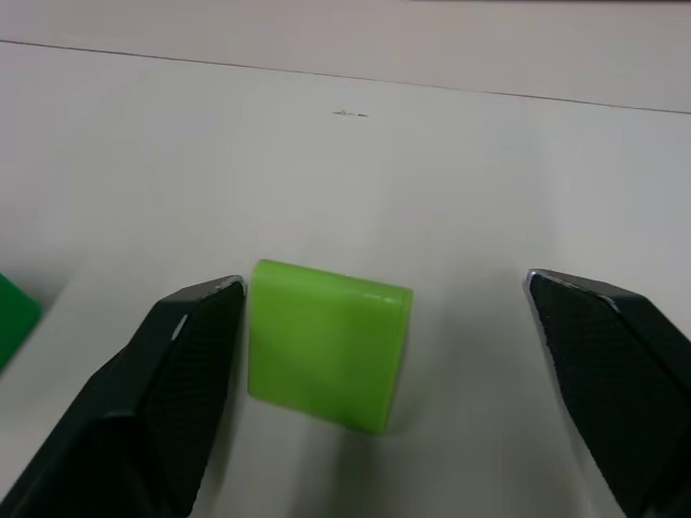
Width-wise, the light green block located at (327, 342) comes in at 30 millimetres.
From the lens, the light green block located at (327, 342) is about 79 millimetres away.
